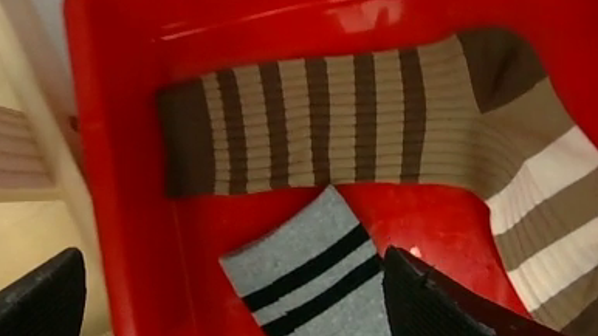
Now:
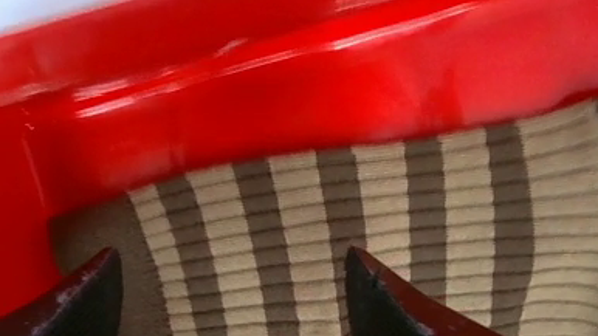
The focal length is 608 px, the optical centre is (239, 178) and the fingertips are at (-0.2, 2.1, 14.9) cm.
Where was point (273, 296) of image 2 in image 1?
[275, 139]
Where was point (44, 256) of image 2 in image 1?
[151, 109]
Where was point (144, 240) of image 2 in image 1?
[206, 102]
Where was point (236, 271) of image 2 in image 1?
[255, 124]
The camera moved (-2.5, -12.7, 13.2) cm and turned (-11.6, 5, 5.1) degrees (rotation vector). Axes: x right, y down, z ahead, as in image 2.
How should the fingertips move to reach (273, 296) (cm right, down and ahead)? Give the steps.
Match in image 1: (275, 139)
Lens distortion: small
Corrected for the turn = (275, 139) rotated by (11.6, -5, -5.1) degrees = (213, 11)
Shift in y = 11 - 296 = -285 px
Pixels from centre = 11 - 178 = -167 px
Depth = (focal length · move down - pixels from centre · move ahead) / shift = (608 · (-12.7) - (-167) · 13.2) / (-285) = (-7721.6 - (-2204.4)) / (-285) = -5517.2 / (-285) = 19.4 cm
Right of the camera = (x - centre x) · depth / focal length = (273 - 239) · 19.4 / 608 = 1.1 cm
Down from the camera = (y - centre y) · depth / focal length = (296 - 178) · 19.4 / 608 = 3.8 cm
From the fingertips = (right, down, depth) - fingertips = (1.1, 3.8, 19.4) - (-0.2, 2.1, 14.9) = (1.3, 1.7, 4.5) cm
Between the fingers? no
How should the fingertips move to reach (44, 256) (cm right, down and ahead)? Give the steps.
Match in image 1: (151, 109)
Lens distortion: small
Corrected for the turn = (151, 109) rotated by (11.6, -5, -5.1) degrees = (79, -11)
Shift in y = -11 - 256 = -267 px
Pixels from centre = -11 - 178 = -189 px
Depth = (focal length · move down - pixels from centre · move ahead) / shift = (608 · (-12.7) - (-189) · 13.2) / (-267) = (-7721.6 - (-2494.8)) / (-267) = -5226.8 / (-267) = 19.6 cm
Right of the camera = (x - centre x) · depth / focal length = (44 - 239) · 19.6 / 608 = -6.3 cm
Down from the camera = (y - centre y) · depth / focal length = (256 - 178) · 19.6 / 608 = 2.5 cm
From the fingertips = (right, down, depth) - fingertips = (-6.3, 2.5, 19.6) - (-0.2, 2.1, 14.9) = (-6.1, 0.4, 4.7) cm
Between the fingers? no
